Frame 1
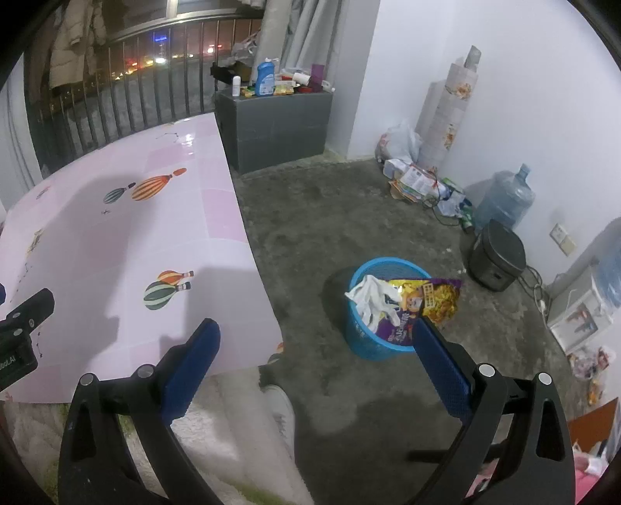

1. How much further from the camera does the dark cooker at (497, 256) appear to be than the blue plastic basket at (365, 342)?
20.2cm
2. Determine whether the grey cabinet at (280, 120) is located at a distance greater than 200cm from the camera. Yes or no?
no
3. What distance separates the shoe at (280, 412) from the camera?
41.9cm
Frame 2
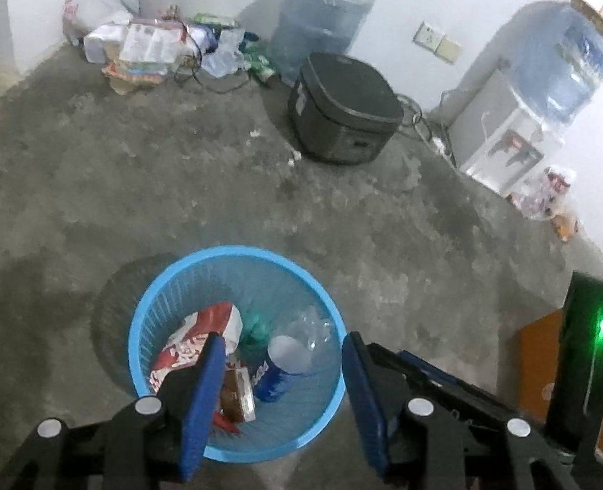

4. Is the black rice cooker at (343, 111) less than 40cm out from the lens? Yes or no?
no
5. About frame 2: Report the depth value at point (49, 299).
46.3cm
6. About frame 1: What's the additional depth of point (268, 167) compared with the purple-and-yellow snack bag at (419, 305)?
72.2cm
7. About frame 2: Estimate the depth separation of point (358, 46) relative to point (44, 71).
30.7cm
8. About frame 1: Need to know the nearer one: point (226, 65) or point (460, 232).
point (460, 232)
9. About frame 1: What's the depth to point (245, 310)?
17.3cm
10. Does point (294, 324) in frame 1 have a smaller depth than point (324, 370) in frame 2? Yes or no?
no
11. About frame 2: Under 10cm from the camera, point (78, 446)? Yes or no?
yes
